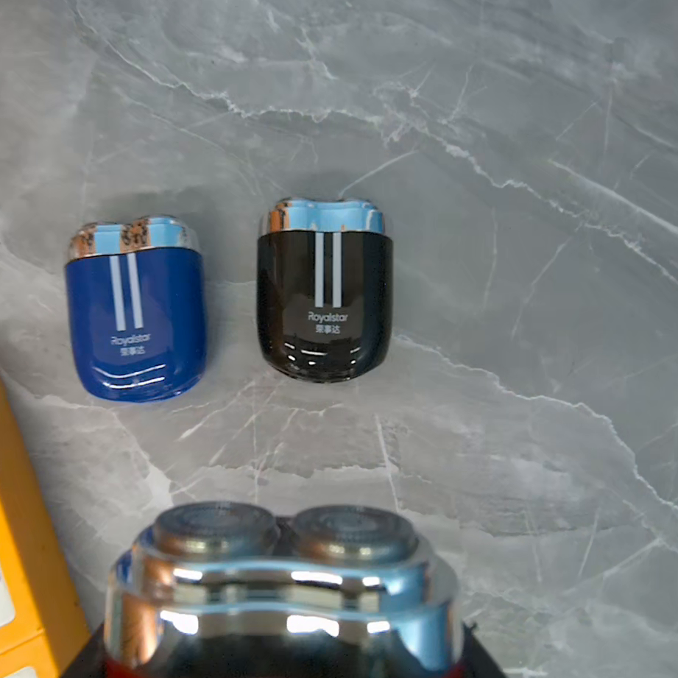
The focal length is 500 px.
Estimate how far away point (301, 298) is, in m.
0.19
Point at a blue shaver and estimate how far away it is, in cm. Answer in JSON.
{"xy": [137, 265], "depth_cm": 19.4}
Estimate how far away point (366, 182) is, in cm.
23.2
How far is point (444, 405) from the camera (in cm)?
21.9
